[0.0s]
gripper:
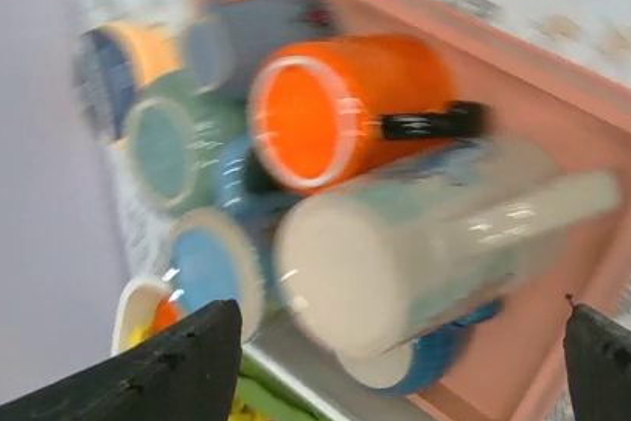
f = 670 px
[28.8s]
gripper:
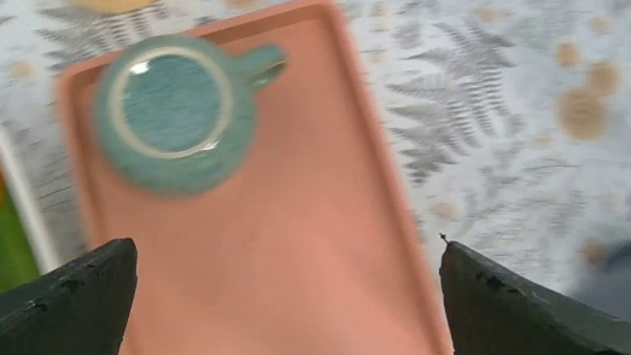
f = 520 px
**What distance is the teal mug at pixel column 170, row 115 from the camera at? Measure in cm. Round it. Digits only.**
32

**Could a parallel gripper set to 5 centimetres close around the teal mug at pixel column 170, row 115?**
no

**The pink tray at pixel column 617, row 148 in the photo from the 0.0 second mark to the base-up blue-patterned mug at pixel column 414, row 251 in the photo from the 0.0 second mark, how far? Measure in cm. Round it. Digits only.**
14

